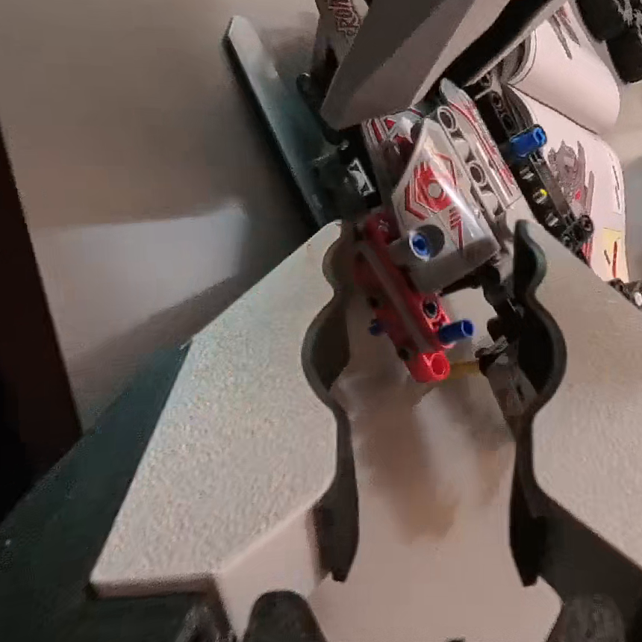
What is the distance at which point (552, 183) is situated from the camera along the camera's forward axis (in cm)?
17.9

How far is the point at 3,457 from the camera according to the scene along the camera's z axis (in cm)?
12.7

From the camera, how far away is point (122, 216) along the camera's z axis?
148 mm

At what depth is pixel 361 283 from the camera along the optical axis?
15.8cm

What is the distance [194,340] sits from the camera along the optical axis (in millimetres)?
100

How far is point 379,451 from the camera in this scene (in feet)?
0.619

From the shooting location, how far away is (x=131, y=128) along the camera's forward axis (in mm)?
154

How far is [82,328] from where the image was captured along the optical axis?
13.8 centimetres

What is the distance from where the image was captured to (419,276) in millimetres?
145
